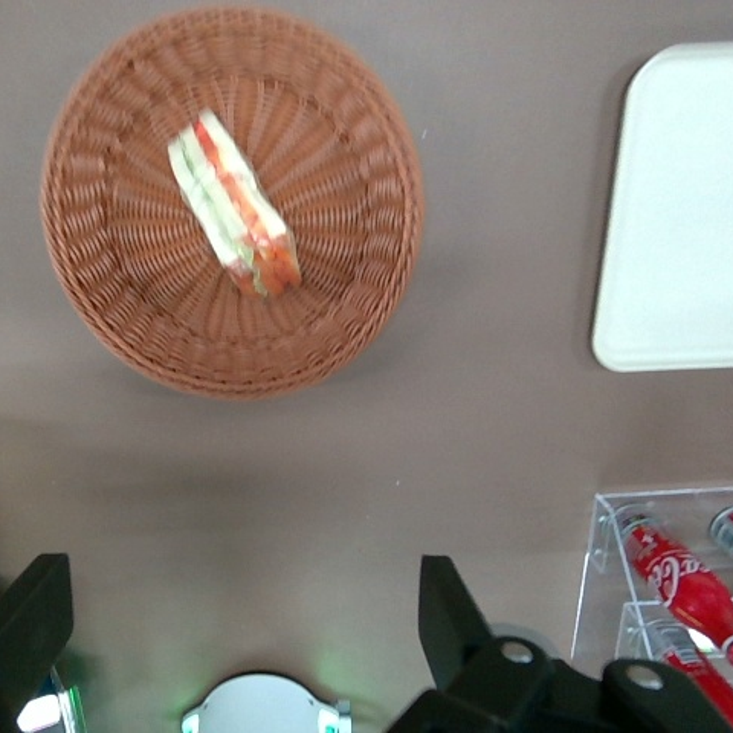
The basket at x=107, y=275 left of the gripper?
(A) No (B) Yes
(B)

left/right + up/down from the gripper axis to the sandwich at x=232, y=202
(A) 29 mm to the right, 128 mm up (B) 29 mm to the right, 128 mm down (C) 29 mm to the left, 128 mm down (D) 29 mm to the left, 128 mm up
(D)

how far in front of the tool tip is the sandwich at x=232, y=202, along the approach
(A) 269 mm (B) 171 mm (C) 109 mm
(A)

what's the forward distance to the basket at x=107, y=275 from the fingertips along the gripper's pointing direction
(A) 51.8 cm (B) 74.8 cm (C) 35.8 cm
(C)

